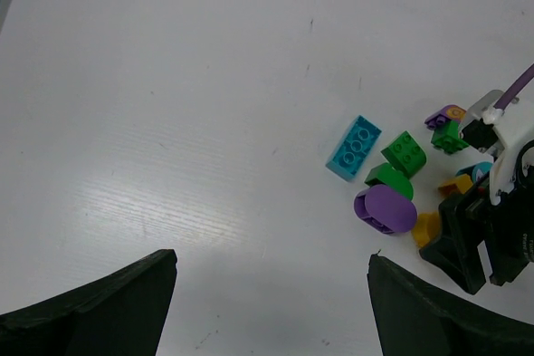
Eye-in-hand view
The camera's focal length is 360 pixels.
Question: To reach the purple lego at pixel [379, 206] from the image centre, should the gripper move towards or away from the image's right edge?
Answer: towards

Question: In a list sorted by increasing x-coordinate, would an object exactly at the image centre come before or after the purple lego at pixel [379, 206]?
Answer: before

